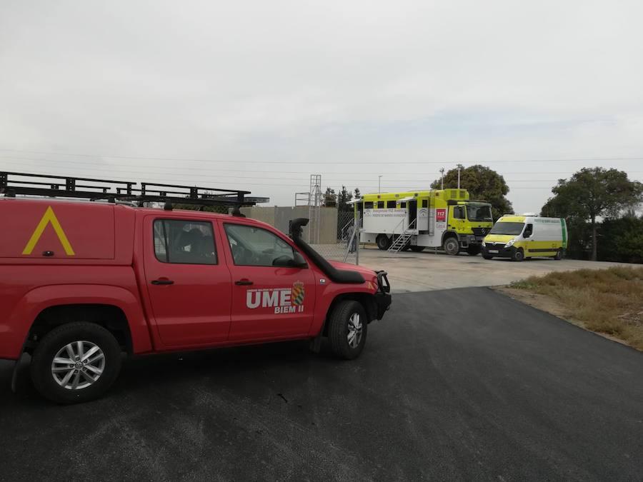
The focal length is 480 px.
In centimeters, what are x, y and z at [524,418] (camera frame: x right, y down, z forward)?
(172, 150, 408)

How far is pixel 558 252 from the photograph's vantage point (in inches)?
1046

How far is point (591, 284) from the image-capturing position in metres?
14.1

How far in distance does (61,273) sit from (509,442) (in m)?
3.80

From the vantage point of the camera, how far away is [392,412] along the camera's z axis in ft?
13.6

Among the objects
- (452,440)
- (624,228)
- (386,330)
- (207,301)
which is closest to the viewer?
(452,440)

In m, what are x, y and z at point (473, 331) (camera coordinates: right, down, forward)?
(2.42, 1.45, 7.71)

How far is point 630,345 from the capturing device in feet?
23.8

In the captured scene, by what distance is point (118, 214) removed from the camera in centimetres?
440

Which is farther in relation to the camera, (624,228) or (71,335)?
(624,228)

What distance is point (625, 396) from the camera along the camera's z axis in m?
4.81

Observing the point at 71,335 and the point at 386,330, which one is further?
the point at 386,330

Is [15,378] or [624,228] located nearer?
[15,378]

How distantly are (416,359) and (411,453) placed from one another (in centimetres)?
255

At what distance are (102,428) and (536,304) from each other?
983 cm

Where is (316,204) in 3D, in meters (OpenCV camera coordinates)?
(-0.23, -1.57, 20.83)

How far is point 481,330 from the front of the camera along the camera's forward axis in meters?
7.80

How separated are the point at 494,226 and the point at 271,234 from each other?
22.3 metres

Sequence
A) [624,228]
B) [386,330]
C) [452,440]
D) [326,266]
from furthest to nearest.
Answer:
1. [624,228]
2. [386,330]
3. [326,266]
4. [452,440]

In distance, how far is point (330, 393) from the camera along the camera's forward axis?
15.1 feet

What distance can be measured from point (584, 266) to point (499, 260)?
12.8 feet

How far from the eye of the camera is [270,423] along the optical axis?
383 cm

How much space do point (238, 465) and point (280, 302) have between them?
2156 mm
